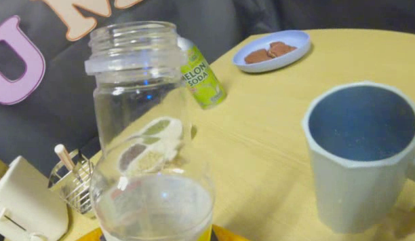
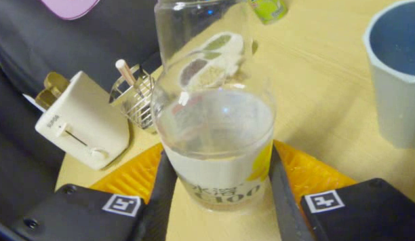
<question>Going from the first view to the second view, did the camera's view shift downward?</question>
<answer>Yes.</answer>
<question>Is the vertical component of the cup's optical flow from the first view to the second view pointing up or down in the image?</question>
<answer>Up.</answer>
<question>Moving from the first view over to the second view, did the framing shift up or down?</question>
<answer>Down.</answer>
